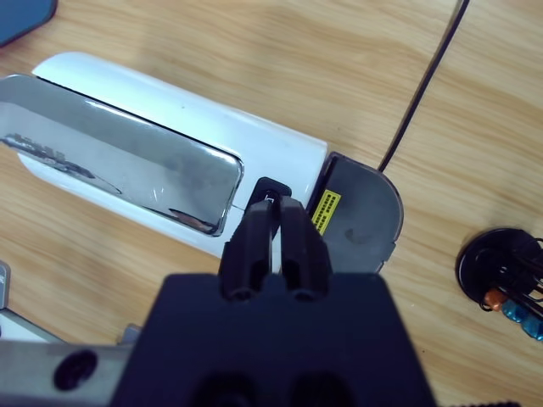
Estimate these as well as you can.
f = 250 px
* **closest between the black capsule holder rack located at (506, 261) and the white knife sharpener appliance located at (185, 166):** the white knife sharpener appliance
